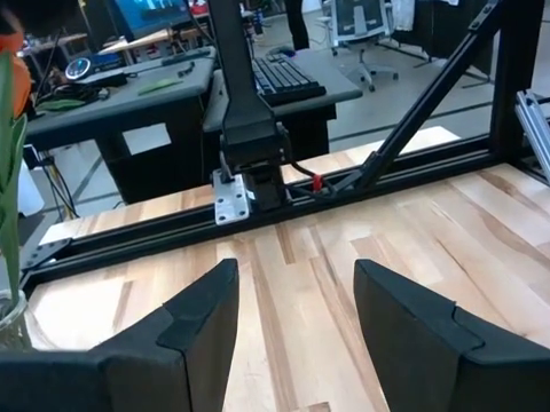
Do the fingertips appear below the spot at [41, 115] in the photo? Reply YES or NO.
YES.
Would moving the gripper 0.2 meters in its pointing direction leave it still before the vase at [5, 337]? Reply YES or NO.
NO.
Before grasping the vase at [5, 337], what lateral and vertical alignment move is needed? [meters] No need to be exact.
0.20 meters to the left; 0.12 meters down.
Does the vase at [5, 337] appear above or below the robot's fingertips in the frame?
Below.
